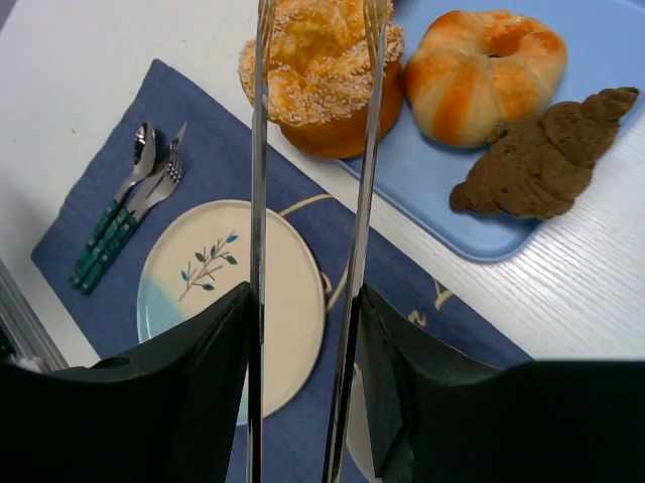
1. Find the dark brown croissant and give the pixel.
544,156
2. Looking at this photo, what's the depth of point 404,64?
13.2 in.
3. What distance is point 406,72 from the camera at?
12.1 in.
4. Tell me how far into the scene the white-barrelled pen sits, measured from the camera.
White-barrelled pen not visible.
5. Give the pixel coordinates of a small round orange bun.
487,72
